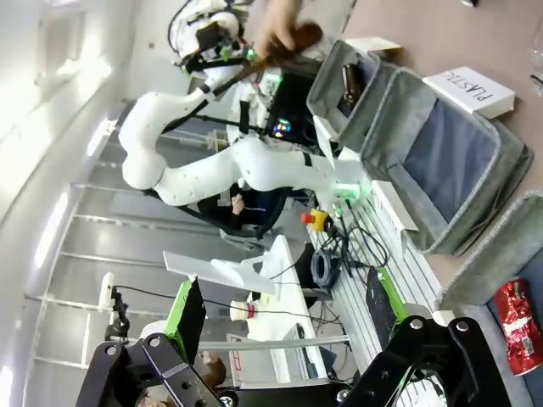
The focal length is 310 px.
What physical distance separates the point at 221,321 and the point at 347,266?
2.02 m

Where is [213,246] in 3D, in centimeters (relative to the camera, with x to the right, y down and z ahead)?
(-69.1, 43.9, 363.5)

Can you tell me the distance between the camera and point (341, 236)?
1.03m

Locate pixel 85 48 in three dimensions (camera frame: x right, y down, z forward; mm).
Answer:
(-2138, -1849, 2762)

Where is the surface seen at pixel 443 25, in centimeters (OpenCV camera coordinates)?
(35.9, -38.5, 49.3)

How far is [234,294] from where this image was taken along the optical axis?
9.395 ft

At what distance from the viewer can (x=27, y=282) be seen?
84.90 inches

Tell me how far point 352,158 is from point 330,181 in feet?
0.38

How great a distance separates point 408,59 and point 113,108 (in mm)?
5602

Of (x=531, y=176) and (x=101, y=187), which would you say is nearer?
(x=531, y=176)

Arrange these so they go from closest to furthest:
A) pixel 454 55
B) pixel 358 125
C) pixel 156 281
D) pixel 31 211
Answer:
pixel 454 55 < pixel 358 125 < pixel 31 211 < pixel 156 281

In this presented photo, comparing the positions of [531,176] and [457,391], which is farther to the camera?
[531,176]

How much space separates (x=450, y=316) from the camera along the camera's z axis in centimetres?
36.8

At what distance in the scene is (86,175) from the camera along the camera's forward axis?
3.65 metres

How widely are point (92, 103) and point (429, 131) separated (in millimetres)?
4342

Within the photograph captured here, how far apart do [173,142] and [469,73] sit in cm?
559.4

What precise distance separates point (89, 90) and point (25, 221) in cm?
202.7

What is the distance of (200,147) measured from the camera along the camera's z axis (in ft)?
18.67

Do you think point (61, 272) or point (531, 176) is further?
point (61, 272)

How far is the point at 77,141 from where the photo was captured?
332.7 centimetres

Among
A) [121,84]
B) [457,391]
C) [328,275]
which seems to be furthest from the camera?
[121,84]

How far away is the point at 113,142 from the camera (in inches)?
176.38

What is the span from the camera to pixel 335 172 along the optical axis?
0.96 meters
